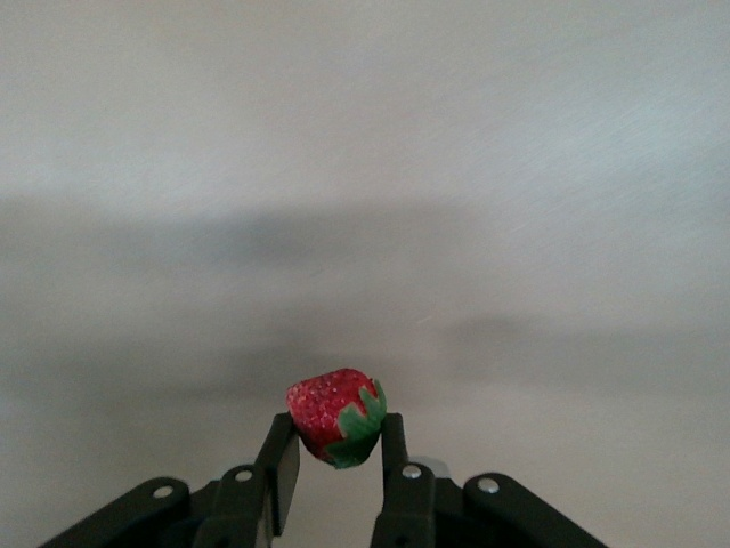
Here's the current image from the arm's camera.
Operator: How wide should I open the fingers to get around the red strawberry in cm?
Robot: 3.0cm
